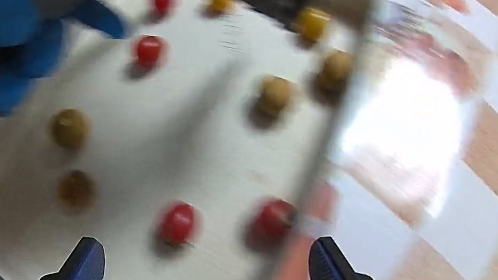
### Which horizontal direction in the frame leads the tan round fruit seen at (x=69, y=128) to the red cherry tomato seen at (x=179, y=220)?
right

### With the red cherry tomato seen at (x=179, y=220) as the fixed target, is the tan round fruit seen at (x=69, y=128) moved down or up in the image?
down

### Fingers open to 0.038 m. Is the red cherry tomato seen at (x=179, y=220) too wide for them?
no

